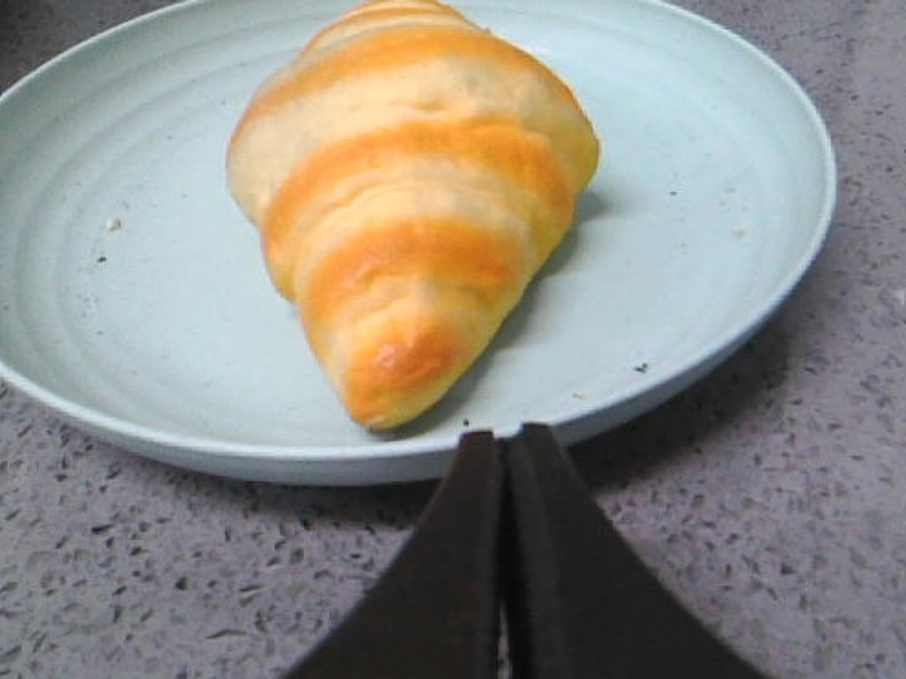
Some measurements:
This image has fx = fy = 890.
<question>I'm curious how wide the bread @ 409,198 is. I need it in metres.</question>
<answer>Looks like 0.08 m.</answer>
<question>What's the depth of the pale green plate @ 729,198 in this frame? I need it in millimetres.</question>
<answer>Estimated at 228 mm.</answer>
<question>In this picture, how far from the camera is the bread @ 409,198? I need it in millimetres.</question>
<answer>Maybe 176 mm.</answer>
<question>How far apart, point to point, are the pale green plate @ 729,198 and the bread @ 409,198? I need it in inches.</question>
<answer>Roughly 4 in.</answer>
